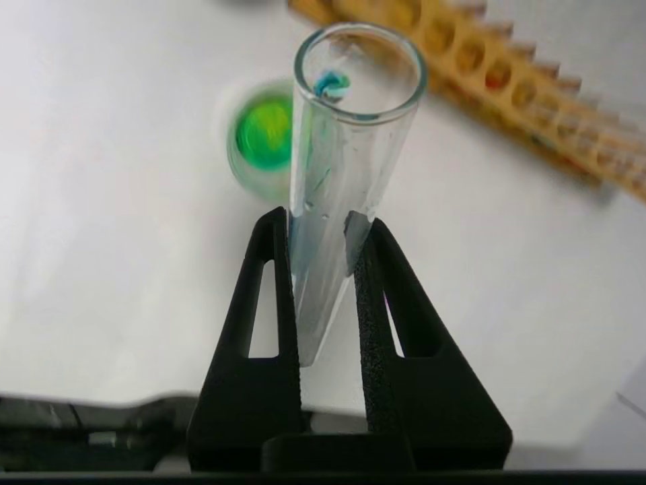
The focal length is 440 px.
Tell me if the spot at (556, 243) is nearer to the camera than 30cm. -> No.
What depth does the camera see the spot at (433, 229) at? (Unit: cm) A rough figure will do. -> I'd estimate 46cm.
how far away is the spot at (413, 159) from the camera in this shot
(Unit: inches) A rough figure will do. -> I'd say 17in.
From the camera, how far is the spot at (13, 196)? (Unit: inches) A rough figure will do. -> I'd say 12in.
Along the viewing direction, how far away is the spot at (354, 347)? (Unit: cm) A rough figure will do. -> That's 49cm.
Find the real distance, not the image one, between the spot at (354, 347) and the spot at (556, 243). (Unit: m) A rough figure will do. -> ~0.28m
